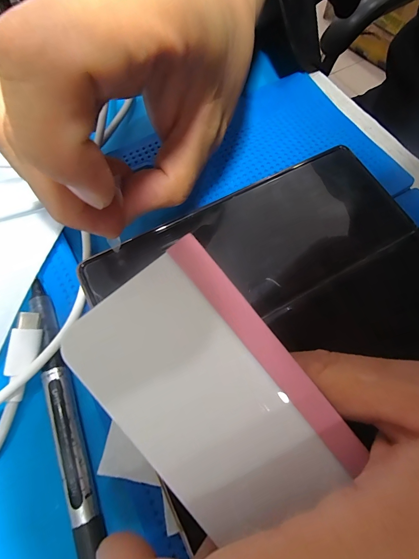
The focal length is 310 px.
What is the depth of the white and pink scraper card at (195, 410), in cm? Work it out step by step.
Edge pixels: (122, 285), (304, 511)
Physical span ≈ 8.5 cm
Span in the image = √((304 − 122)² + (511 − 285)²) = 290 px
Distance = focal length × physical span / span in the image = 310 × 8.5 / 290 = 9.1 cm
